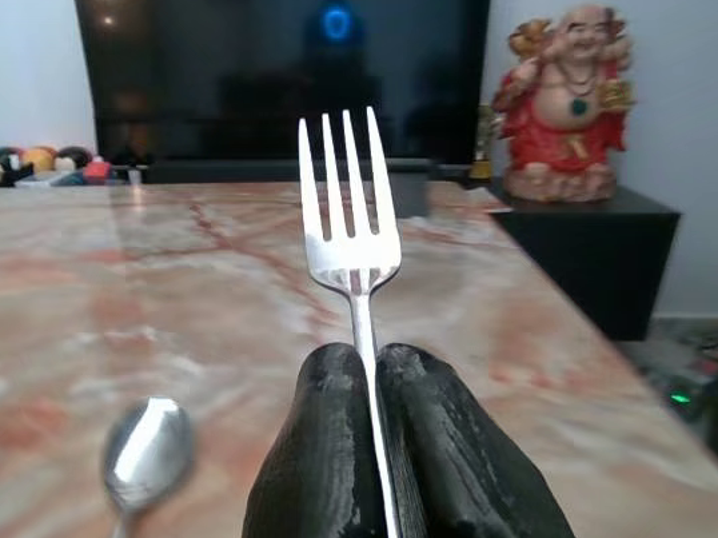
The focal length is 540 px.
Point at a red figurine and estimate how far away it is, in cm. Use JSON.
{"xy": [565, 104], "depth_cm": 116.6}
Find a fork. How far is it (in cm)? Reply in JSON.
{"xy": [351, 246], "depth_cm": 13.2}
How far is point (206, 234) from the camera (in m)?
0.579
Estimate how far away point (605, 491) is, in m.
0.226
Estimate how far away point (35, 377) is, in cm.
31.9
